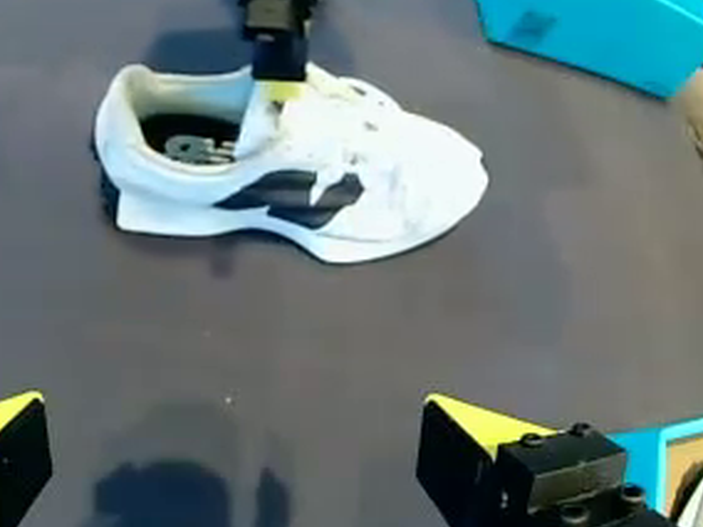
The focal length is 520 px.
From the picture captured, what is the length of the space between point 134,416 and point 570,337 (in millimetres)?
359

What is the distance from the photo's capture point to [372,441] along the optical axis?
0.36 m

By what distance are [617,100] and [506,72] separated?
0.17m

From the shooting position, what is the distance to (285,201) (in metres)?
0.33

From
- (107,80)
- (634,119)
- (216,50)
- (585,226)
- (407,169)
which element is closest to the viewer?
(407,169)

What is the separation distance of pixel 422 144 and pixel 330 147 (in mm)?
91

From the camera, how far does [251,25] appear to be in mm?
172

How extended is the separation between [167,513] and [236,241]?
0.20m

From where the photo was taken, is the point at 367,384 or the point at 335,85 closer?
the point at 335,85

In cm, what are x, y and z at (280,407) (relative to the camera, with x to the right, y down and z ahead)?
(-4.6, 10.0, 35.0)

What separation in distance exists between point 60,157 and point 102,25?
0.481ft

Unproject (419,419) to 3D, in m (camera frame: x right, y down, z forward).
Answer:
(0.054, 0.115, 0.375)

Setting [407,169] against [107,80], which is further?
[107,80]

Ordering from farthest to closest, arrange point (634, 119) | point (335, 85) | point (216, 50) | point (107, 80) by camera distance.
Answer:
point (634, 119) > point (216, 50) > point (107, 80) > point (335, 85)

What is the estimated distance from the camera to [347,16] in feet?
1.59

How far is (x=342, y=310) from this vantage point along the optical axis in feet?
1.26

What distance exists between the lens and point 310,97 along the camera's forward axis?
32.2cm

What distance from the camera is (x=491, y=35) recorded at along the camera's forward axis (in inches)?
20.53

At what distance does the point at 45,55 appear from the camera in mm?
380

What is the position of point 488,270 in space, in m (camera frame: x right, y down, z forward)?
(0.116, 0.008, 0.430)

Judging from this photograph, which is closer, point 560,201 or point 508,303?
point 508,303

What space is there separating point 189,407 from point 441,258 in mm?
225

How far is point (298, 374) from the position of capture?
36.0cm
